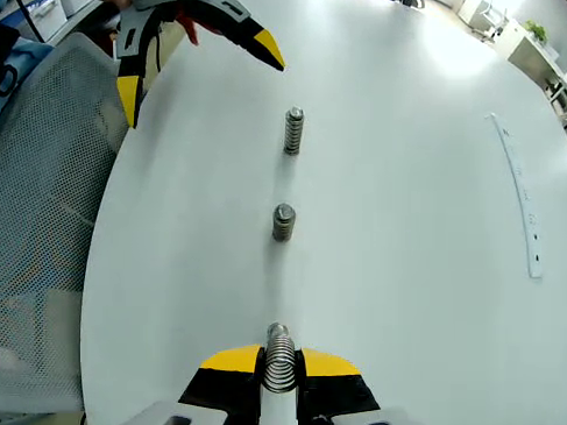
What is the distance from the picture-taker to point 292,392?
170mm

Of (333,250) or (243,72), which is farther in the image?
(243,72)

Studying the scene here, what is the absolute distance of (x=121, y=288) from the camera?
191 mm

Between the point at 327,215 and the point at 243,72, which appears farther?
the point at 243,72

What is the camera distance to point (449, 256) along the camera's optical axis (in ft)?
0.713

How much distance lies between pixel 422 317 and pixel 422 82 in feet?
1.120

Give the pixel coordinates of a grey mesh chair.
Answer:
(30, 226)

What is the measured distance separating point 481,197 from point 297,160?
245 mm

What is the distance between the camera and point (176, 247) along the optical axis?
208 mm

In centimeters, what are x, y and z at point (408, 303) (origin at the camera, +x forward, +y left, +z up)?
(20.0, -11.8, -8.3)

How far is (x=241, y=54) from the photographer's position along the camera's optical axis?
0.999 ft

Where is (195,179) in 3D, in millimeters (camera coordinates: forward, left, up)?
(231, 87, 33)

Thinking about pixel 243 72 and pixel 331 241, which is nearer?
pixel 331 241

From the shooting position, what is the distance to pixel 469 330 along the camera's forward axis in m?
0.190

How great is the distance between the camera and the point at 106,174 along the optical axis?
0.856ft

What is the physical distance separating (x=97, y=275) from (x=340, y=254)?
0.794 feet

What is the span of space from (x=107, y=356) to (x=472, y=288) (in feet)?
1.282

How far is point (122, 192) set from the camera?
22.4 cm
